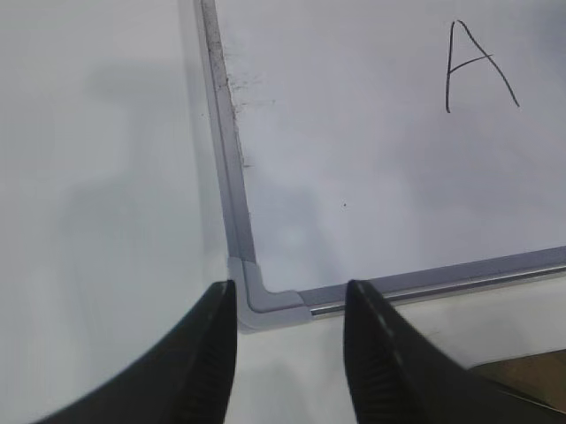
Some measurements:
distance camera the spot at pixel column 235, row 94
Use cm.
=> around 34 centimeters
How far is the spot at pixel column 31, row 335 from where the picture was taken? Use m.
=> around 0.28 meters
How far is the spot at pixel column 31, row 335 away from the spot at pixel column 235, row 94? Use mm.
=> around 219 millimeters
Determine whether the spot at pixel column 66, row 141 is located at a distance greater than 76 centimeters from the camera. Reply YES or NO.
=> NO
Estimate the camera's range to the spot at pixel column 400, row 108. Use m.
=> around 0.34 meters
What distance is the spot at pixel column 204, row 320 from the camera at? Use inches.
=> around 4 inches
